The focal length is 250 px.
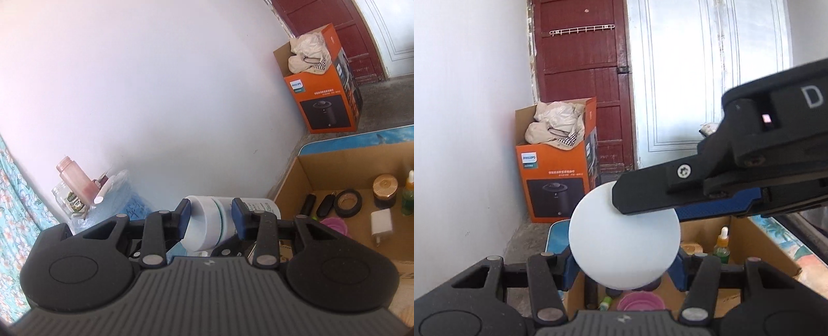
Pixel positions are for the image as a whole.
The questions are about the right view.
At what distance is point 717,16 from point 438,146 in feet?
7.766

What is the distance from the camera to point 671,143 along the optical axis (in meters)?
2.212

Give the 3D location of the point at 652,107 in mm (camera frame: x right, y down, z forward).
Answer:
(280, -542, 2107)

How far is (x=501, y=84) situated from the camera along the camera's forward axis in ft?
4.481

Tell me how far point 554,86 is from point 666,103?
1000 mm

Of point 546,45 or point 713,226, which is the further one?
point 546,45

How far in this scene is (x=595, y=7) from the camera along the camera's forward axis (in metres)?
1.807

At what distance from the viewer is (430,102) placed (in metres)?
0.710

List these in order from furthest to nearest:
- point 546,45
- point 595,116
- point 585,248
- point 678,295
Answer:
point 546,45, point 595,116, point 678,295, point 585,248

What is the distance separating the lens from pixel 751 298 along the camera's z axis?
0.197ft

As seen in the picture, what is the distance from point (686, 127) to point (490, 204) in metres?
1.723

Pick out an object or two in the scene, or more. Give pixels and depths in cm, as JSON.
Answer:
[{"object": "open cardboard box", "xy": [765, 244], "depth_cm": 33.7}, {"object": "red door", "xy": [582, 28], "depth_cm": 186.3}, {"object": "orange appliance box", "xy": [555, 185], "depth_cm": 143.9}, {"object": "white plastic bottle", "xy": [624, 244], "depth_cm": 10.4}]

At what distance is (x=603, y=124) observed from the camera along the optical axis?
2.146m

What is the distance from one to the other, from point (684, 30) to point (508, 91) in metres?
1.550

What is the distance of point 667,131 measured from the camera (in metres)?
2.177

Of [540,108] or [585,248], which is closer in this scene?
[585,248]

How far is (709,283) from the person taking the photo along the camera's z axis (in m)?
0.073

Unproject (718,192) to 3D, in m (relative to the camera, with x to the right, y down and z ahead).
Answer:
(0.031, 0.007, 0.073)
